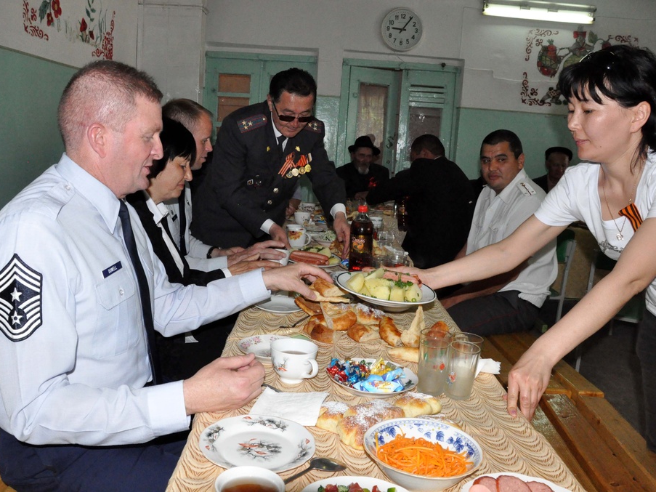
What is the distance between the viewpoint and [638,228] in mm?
1708

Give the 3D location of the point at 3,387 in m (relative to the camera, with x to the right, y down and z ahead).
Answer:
(-0.71, 0.31, 1.25)

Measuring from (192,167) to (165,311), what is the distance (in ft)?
4.85

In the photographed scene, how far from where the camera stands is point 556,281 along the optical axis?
5.02m

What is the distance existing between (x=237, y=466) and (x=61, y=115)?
3.44 ft

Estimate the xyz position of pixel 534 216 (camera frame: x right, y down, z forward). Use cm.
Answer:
(78, -11, 215)

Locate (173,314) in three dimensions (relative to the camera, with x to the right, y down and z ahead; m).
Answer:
(-0.54, 0.24, 2.01)

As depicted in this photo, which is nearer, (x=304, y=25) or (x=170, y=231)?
(x=170, y=231)

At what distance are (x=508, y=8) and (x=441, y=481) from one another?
8226 millimetres

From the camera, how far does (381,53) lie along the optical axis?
828 cm

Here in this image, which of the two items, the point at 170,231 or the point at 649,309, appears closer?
the point at 649,309

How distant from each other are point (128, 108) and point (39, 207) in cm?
36

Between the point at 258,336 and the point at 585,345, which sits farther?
the point at 585,345

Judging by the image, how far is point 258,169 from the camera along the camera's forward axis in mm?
4090

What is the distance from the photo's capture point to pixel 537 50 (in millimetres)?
8217

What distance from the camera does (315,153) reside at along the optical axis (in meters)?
4.35

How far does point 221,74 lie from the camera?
8.36m

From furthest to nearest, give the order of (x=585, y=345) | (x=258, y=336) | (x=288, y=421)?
(x=585, y=345) → (x=258, y=336) → (x=288, y=421)

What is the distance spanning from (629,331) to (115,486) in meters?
5.39

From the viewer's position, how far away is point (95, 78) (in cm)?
153

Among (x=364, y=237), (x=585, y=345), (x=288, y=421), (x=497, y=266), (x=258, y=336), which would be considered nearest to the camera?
(x=288, y=421)

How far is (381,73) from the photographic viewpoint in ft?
27.7

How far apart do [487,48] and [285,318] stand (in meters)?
7.33
